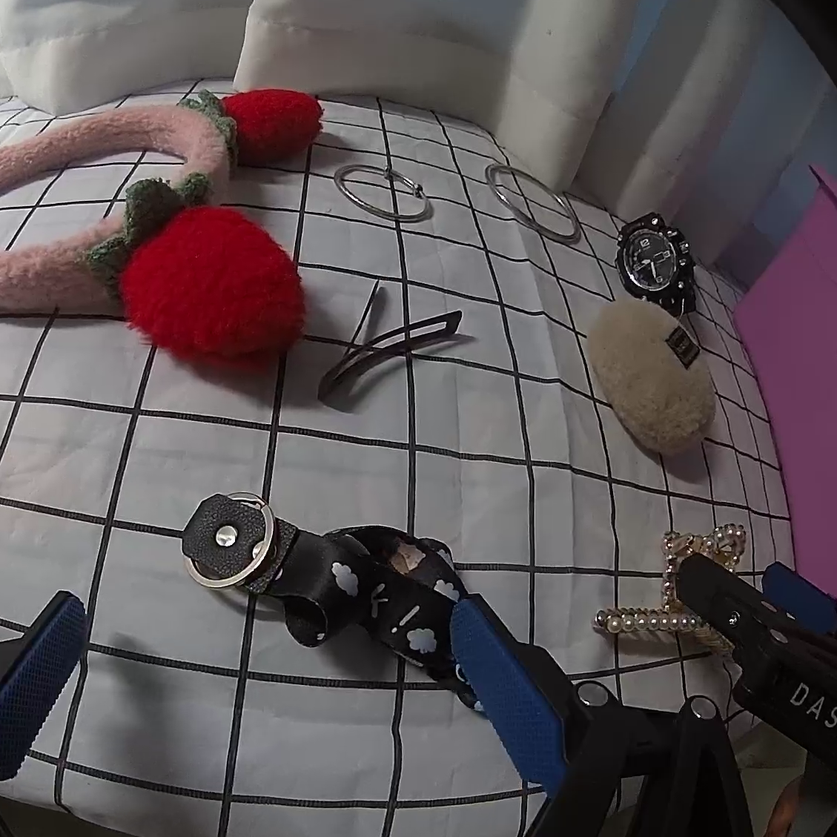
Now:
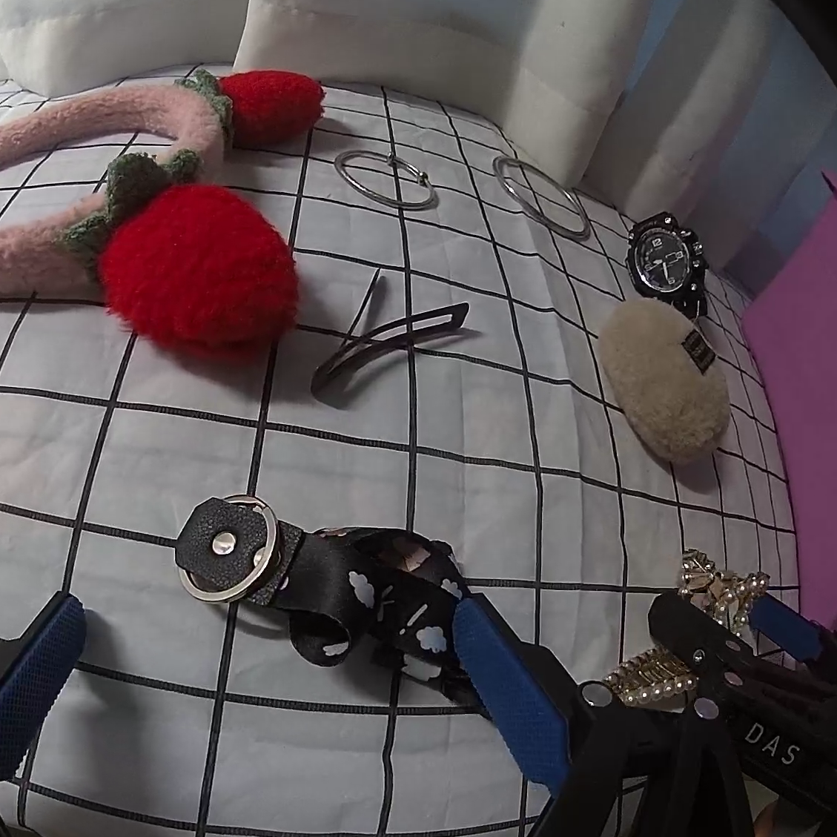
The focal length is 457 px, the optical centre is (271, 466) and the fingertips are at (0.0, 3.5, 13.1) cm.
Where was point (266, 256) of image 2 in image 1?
[275, 274]
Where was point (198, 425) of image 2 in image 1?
[216, 429]
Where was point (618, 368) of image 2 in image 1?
[605, 366]
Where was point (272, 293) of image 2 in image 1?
[282, 308]
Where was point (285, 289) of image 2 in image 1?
[293, 304]
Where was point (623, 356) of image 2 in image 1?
[610, 354]
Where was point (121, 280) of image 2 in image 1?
[141, 297]
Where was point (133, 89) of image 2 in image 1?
[140, 109]
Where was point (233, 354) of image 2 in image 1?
[246, 363]
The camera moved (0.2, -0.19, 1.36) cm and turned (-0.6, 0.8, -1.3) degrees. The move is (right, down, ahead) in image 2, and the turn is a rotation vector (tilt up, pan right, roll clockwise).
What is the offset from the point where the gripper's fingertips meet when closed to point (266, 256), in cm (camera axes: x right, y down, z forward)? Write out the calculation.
Same point in image 1: (275, 274)
Lens distortion: too large to triangulate
Depth ~ 11.9 cm
Right of the camera ~ -0.1 cm
Down from the camera ~ -5.9 cm
From the fingertips = (right, down, depth) - fingertips = (-0.1, -5.9, 11.9) - (0.0, 3.5, 13.1) = (-0.1, -9.4, -1.2) cm
Would the fingertips close on that exact spot? no
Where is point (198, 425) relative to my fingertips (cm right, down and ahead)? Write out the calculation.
Same point in image 1: (216, 429)
Lens distortion: too large to triangulate
Depth ~ 13.4 cm
Right of the camera = (x - centre x) * depth / focal length = (198 - 271) * 13.4 / 457 = -2.1 cm
Down from the camera = (y - centre y) * depth / focal length = (425 - 466) * 13.4 / 457 = -1.2 cm
From the fingertips = (right, down, depth) - fingertips = (-2.1, -1.2, 13.4) - (0.0, 3.5, 13.1) = (-2.1, -4.7, 0.3) cm
Would the fingertips close on that exact spot? no
